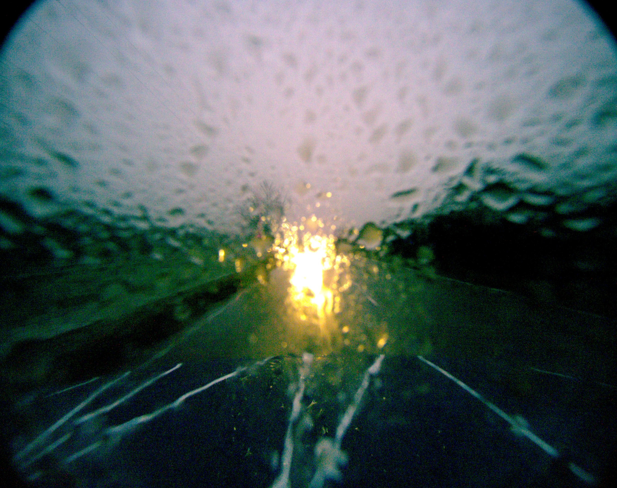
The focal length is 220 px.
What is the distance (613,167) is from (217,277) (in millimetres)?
37793

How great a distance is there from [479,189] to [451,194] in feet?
7.47

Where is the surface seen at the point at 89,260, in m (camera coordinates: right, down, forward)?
(-74.07, 4.57, 73.01)

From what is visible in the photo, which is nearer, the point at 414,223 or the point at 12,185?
the point at 12,185

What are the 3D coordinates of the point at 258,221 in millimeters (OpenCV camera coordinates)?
(-6714, -3204, 28217)

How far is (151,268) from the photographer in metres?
49.1

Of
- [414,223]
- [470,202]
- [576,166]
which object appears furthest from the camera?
[414,223]

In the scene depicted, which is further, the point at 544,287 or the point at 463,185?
the point at 463,185

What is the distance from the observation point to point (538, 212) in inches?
457

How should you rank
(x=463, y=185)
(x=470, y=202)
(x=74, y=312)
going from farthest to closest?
(x=74, y=312), (x=463, y=185), (x=470, y=202)

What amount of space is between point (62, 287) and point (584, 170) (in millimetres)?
49404

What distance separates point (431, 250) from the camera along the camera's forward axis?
60.6 ft

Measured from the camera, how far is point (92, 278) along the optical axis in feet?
117

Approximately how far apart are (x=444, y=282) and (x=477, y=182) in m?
10.1

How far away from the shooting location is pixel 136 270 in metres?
46.1

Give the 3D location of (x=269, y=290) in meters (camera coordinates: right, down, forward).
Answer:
(-1.51, 1.63, 8.10)

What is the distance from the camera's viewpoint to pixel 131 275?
38883 millimetres

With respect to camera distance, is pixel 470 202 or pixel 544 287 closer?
pixel 544 287

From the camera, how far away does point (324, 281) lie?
9.55 metres

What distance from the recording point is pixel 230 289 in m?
8.29

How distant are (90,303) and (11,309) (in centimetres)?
528

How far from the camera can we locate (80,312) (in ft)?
54.6

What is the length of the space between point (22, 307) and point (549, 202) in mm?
38430
